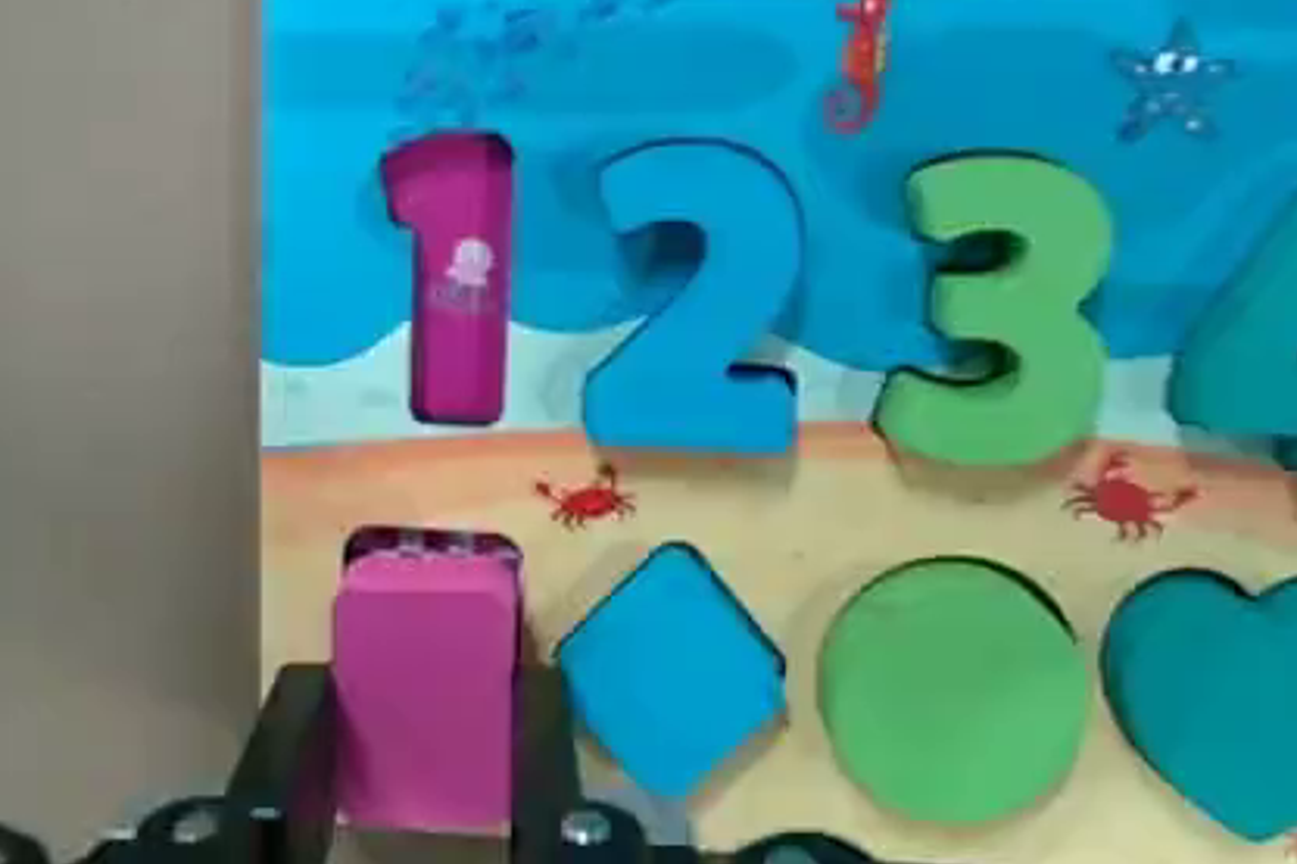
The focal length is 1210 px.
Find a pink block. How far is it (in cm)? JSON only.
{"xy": [428, 625], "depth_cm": 14.8}
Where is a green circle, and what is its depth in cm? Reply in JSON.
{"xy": [955, 681], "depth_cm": 16.0}
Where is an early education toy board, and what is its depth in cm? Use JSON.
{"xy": [877, 32], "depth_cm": 15.1}
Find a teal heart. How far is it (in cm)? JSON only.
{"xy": [1267, 703], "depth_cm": 15.7}
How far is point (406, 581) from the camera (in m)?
0.149
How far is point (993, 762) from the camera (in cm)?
16.1
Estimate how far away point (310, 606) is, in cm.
16.8
